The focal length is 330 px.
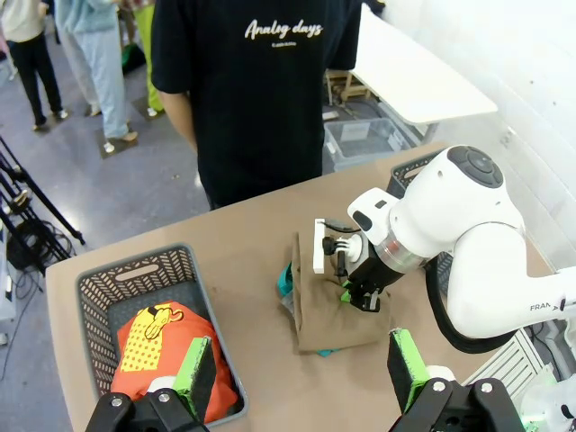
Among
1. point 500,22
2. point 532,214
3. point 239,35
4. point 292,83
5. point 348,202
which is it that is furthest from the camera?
point 532,214

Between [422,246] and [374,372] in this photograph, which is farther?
[374,372]

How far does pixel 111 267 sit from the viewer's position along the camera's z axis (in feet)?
1.629

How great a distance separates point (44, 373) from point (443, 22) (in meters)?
3.022

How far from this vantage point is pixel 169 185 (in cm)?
187.0

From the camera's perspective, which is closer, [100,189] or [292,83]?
[292,83]

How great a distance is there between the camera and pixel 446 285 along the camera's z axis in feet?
2.039

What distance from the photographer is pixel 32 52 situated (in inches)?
67.88

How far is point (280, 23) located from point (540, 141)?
1638 millimetres

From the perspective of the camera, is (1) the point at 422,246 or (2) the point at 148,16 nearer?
(1) the point at 422,246

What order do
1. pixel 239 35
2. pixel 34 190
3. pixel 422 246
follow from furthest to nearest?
pixel 34 190 → pixel 239 35 → pixel 422 246

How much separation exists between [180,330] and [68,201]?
1801 millimetres

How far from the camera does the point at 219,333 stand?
0.445 metres

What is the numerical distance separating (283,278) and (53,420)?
1422 mm

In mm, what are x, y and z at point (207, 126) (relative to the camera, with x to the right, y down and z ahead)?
(-177, -200, 699)

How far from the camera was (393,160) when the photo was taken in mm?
873

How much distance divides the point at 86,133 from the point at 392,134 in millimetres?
2287

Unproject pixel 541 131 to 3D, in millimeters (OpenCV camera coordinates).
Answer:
(1390, -457, 1349)

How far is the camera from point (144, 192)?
1.830 m

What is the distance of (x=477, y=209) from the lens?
0.983ft

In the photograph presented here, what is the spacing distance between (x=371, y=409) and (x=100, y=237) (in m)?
1.649

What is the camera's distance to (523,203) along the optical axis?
160.2cm

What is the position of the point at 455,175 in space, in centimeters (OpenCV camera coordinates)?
(17.2, -4.0, 30.0)
